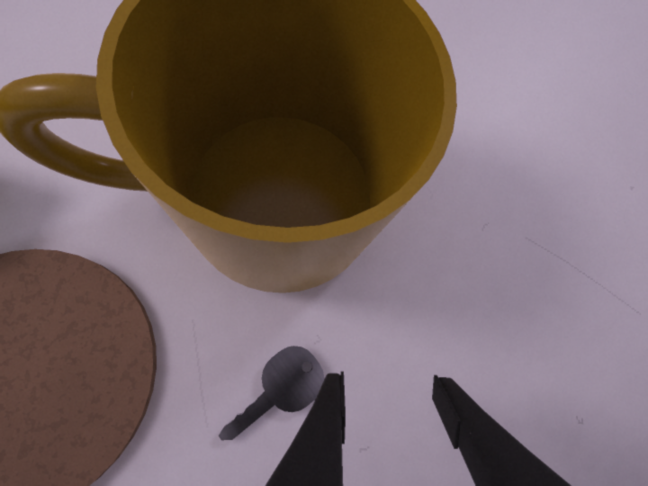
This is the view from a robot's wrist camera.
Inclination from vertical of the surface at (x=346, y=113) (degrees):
0
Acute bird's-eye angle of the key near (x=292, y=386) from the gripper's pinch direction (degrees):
40
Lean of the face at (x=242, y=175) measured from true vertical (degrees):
90
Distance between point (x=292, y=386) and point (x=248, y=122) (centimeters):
10.7
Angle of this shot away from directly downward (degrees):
16
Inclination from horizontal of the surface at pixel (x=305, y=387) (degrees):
0
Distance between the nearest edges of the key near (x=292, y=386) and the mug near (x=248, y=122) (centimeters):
2.0
